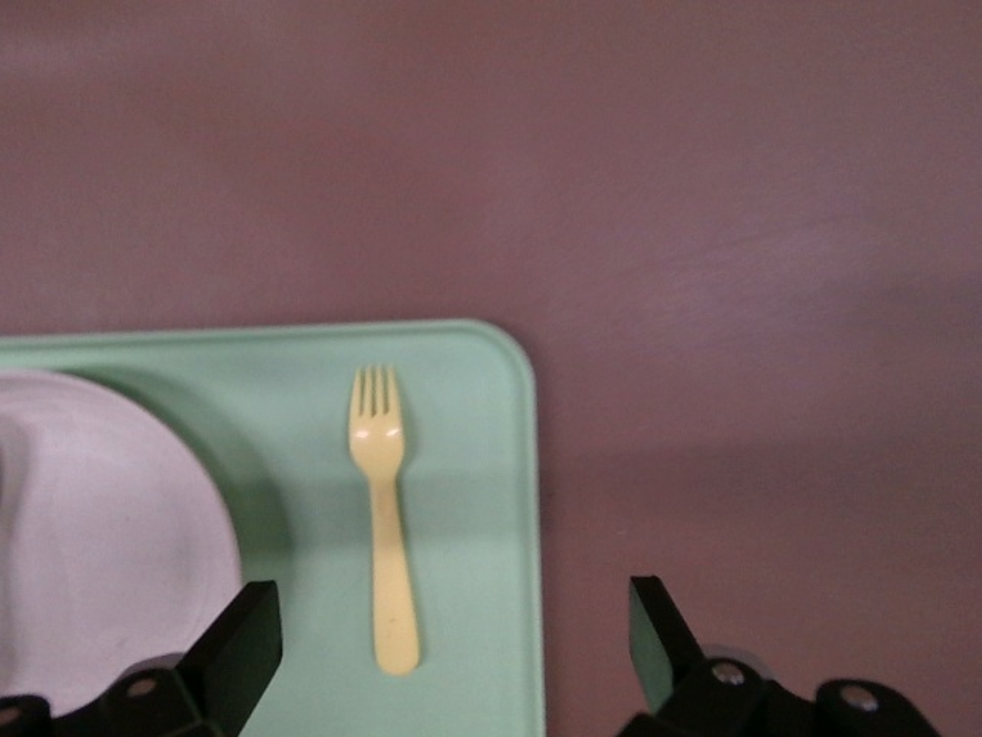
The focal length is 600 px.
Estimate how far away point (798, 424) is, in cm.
29.4
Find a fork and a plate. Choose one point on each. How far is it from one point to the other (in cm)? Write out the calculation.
Fork: at (385, 508), depth ≈ 29.4 cm
Plate: at (92, 524), depth ≈ 29.3 cm
Gap in the image plane ≈ 14.7 cm
Depth gap = 29.4 − 29.3 = 0.1 cm
Distance = √(gap in the image plane² + depth gap²) = √(14.7² + 0.1²) = 14.7 cm
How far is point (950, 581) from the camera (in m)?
0.302
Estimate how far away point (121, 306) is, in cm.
28.8
